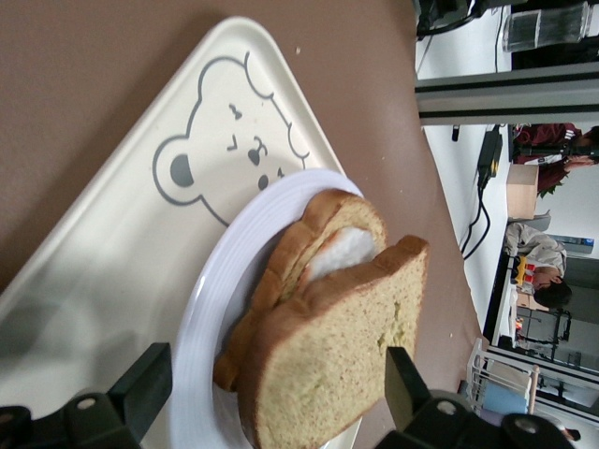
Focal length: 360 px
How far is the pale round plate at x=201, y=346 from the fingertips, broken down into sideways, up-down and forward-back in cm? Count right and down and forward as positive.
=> -3.7, -0.6, +0.7
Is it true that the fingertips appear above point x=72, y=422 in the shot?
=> yes
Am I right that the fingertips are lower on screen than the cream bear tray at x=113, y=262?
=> yes
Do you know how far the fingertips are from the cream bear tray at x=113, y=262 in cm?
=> 8.8
